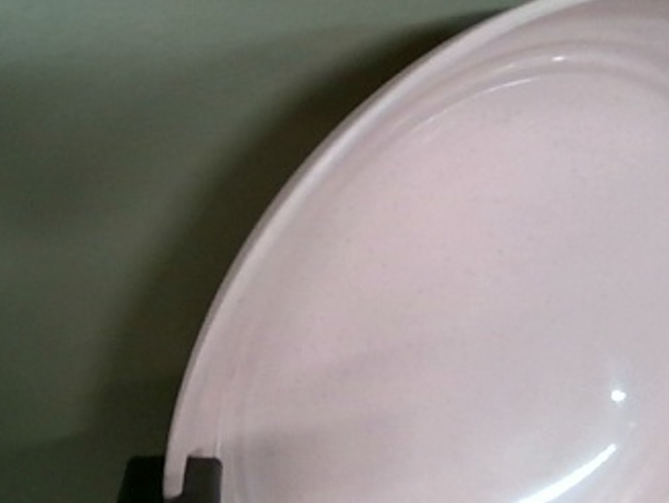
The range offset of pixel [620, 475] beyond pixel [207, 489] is 7.1 centimetres.
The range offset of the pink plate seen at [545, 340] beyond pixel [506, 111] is 2.9 centimetres.
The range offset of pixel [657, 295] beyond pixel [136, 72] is 5.8 centimetres.
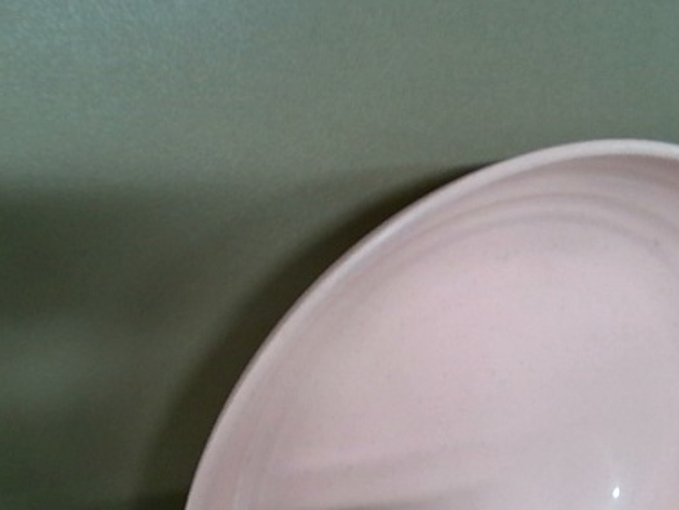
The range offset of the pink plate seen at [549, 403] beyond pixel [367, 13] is 4.0 centimetres.
